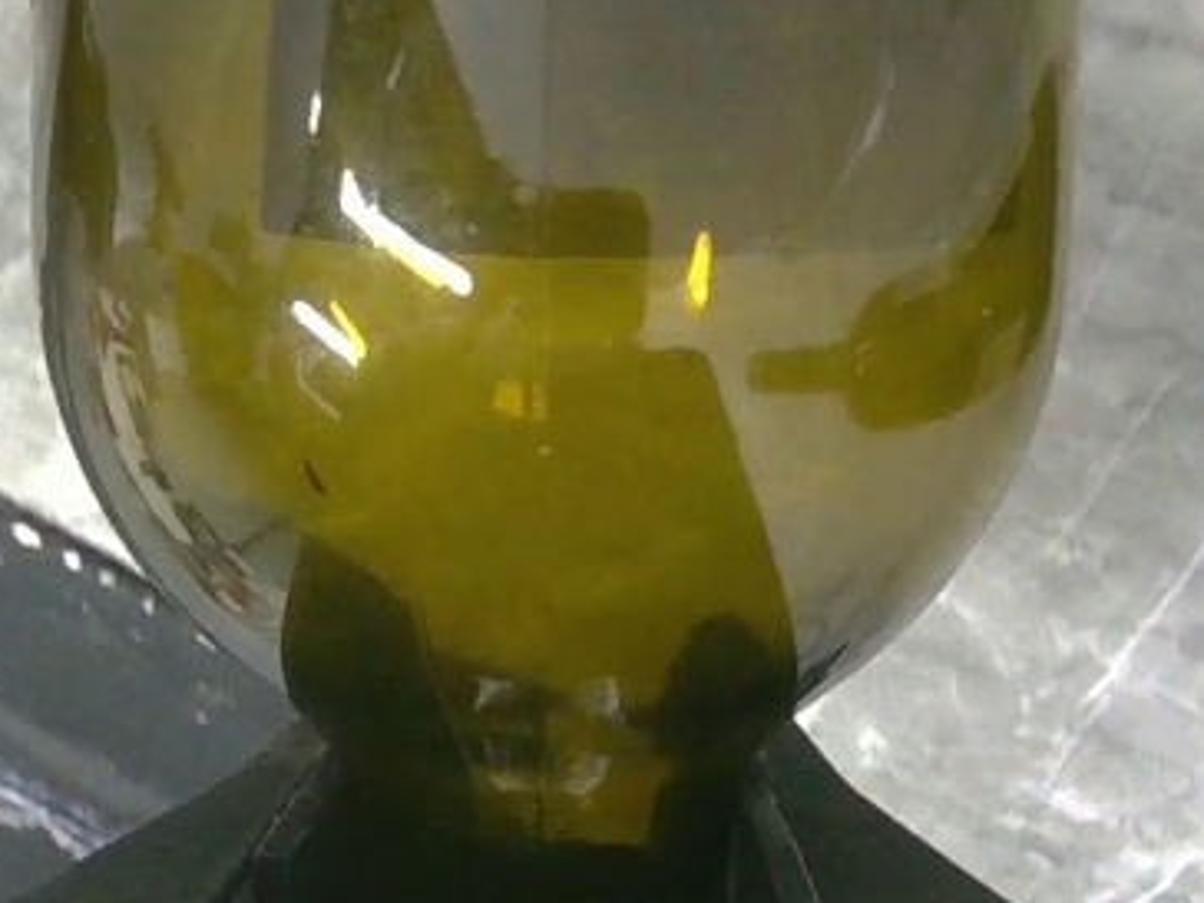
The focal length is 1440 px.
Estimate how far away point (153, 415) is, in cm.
9.4
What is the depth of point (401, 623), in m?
0.095
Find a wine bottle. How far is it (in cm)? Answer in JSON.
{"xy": [560, 14], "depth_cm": 7.5}
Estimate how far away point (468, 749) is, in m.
0.099
